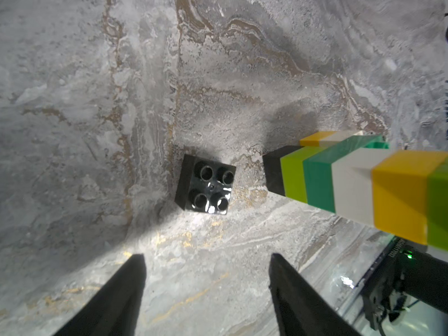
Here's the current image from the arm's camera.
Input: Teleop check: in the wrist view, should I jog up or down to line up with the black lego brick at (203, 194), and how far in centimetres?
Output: up by 2.0
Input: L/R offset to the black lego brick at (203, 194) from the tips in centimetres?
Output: left by 0.3
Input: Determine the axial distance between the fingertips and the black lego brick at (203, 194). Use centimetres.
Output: 3.0
